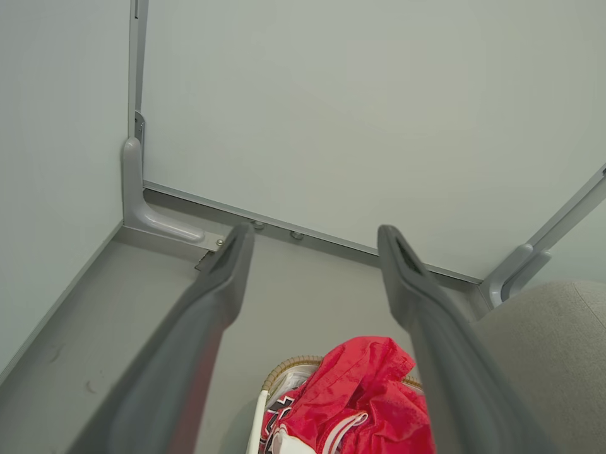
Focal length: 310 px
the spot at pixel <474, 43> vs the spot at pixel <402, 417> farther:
The spot at pixel <474, 43>
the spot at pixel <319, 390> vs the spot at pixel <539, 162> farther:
The spot at pixel <539, 162>
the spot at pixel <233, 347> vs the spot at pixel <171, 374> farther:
The spot at pixel <233, 347>
